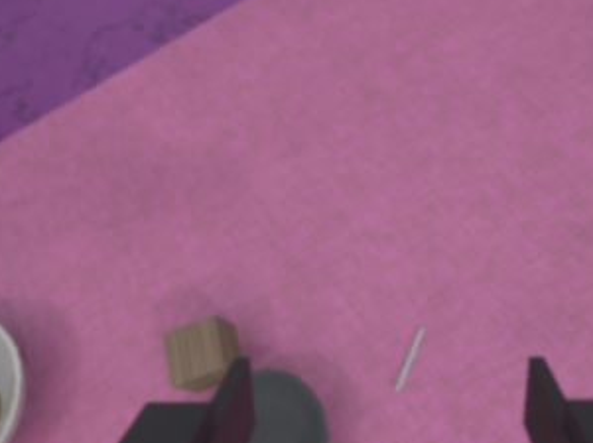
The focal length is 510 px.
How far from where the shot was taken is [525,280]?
0.963ft

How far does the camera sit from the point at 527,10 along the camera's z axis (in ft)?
1.226

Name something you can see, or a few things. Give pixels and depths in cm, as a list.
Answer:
- block (201, 353): 31.0 cm

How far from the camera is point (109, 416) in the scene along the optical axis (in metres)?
0.350

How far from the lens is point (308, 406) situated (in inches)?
11.74

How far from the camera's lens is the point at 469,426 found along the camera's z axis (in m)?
0.273

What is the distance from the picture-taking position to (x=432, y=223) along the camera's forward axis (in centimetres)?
32.9

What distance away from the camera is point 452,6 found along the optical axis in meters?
0.398
